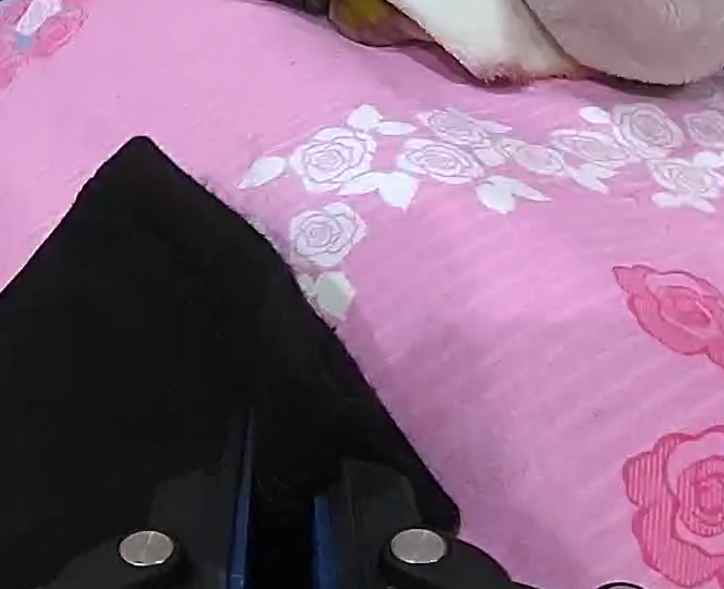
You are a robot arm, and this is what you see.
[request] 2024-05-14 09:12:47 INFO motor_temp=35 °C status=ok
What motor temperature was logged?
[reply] The logged motor temperature was 35 °C.
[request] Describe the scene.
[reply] A folded piece of black cloth lies on a pink sheet printed with white and darker pink roses. Dark gripper jaws with blue inner edges reach in from the bottom, over the cloth. Some pale, soft-looking items sit along the top edge.
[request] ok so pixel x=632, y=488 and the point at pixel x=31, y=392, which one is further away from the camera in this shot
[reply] Checking pixel x=632, y=488 against the point at pixel x=31, y=392, the farther from the camera turns out to be the point at pixel x=31, y=392.
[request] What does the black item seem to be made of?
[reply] Soft fabric.
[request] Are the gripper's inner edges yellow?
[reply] No, they're blue.
